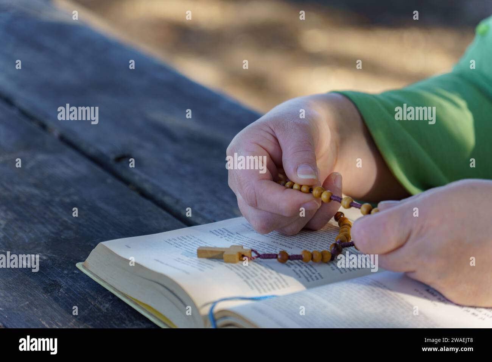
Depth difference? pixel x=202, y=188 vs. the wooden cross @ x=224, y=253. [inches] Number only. 7.5
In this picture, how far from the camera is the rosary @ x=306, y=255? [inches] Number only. 20.7
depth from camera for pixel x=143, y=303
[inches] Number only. 19.8
